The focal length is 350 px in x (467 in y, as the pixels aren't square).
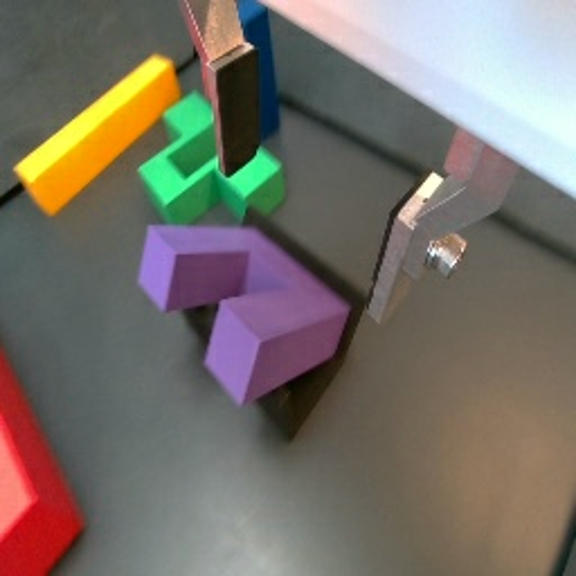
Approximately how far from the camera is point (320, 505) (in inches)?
8.65

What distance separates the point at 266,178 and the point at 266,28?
116 mm

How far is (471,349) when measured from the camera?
0.26 m

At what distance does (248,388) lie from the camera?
17.9cm

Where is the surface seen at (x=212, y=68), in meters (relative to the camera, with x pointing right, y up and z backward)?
(-0.029, 0.069, -0.146)

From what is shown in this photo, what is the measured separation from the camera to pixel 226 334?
0.18m

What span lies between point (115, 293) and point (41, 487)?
0.14m

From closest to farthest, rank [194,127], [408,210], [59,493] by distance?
[408,210] → [59,493] → [194,127]

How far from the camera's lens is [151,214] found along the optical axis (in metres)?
0.37

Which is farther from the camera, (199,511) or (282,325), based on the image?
(199,511)

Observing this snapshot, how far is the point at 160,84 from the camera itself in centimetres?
43.9

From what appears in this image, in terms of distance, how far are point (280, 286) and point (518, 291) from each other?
7.53 inches

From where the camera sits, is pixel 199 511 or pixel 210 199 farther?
pixel 210 199

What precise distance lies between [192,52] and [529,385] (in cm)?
51.1

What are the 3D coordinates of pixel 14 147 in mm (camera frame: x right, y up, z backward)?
(-309, 125, -404)

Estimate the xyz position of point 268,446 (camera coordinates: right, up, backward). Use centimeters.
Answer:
(-0.8, -8.0, -24.1)

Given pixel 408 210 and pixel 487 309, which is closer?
pixel 408 210

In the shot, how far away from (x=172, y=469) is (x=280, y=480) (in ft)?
0.24

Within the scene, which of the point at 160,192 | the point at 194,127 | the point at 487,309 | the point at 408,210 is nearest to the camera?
the point at 408,210

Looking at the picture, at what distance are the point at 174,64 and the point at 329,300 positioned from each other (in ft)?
1.30

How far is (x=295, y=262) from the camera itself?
0.28m

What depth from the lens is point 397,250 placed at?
11.6 centimetres

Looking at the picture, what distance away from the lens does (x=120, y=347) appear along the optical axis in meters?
0.29
